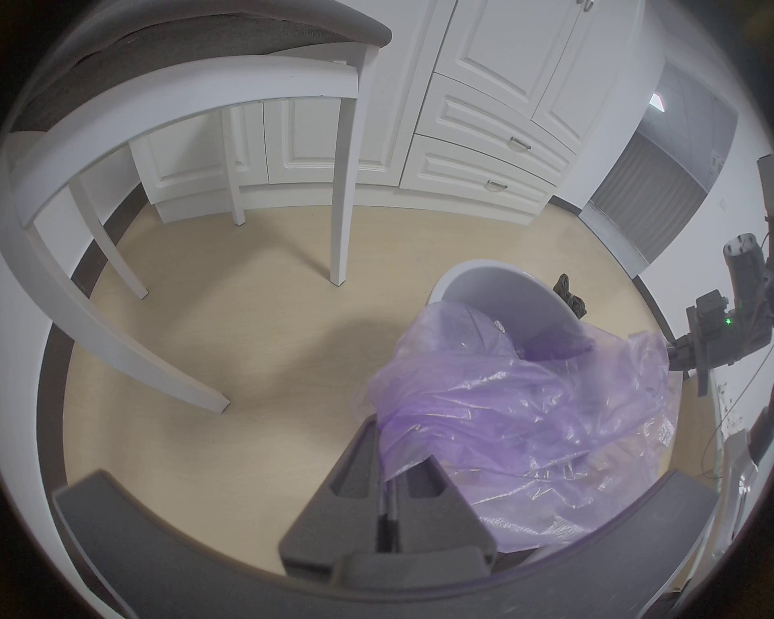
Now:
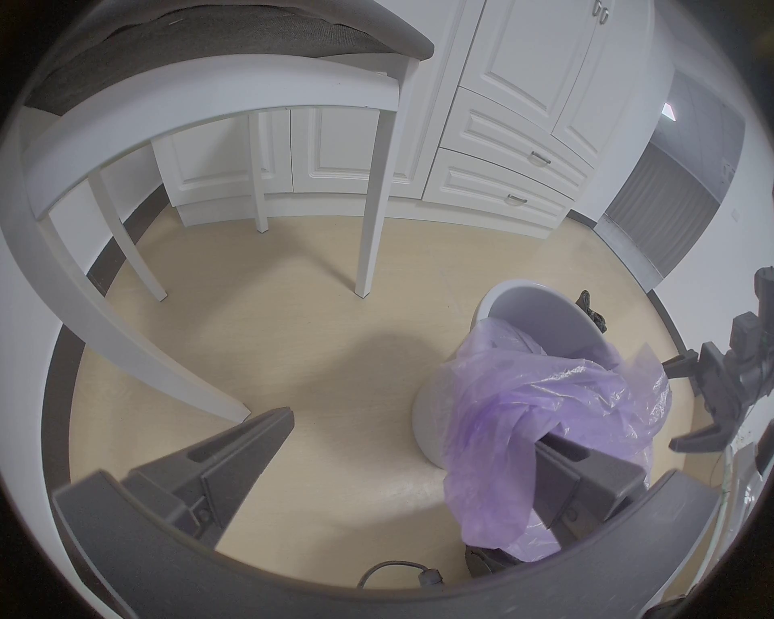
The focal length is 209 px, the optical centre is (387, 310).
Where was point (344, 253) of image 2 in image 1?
[320, 243]
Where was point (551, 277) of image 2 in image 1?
[532, 262]
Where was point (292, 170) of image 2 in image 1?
[266, 161]
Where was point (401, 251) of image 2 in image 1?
[378, 238]
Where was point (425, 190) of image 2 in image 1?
[402, 177]
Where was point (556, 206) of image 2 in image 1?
[538, 191]
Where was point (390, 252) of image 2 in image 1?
[367, 240]
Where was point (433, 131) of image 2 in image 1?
[408, 118]
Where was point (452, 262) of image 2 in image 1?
[430, 248]
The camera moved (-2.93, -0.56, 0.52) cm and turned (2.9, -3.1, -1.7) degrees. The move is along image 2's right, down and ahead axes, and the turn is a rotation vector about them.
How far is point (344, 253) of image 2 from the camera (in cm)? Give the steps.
Same point in image 1: (320, 243)
Lens distortion: small
Without the rotation = (320, 243) rotated by (-2.9, 3.1, 1.7) degrees = (335, 254)
Disparity in x = 335 - 344 = -9 px, too small to triangulate
Estimated depth ~ 53.4 cm
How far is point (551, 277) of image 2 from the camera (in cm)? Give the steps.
Same point in image 1: (532, 262)
Lens distortion: too large to triangulate
Estimated depth ~ 70.7 cm
